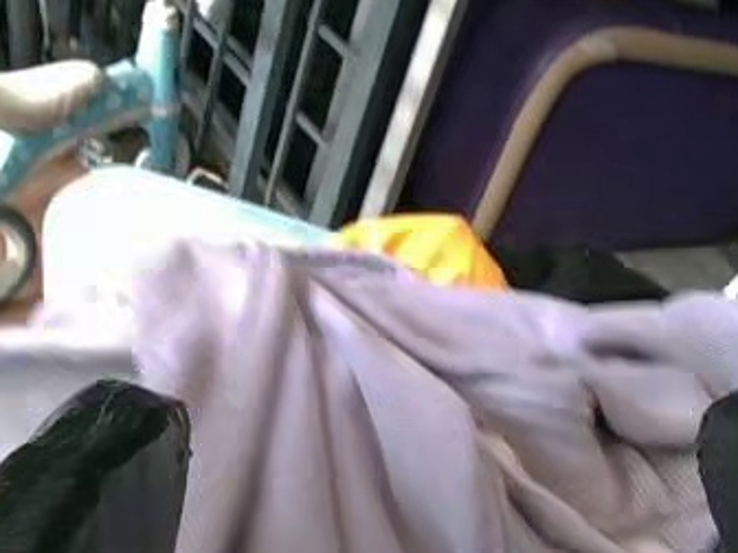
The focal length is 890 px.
In this image, is the lavender garment near [422, 483] over 10 cm away from the camera? (Y/N)
Y
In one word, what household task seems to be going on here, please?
Laundry
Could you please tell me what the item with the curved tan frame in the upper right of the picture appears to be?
A dark purple chair
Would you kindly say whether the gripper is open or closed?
The gripper is open, with its two dark fingers wide apart.
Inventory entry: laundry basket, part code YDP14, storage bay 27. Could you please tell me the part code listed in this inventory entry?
The part code listed is YDP14.
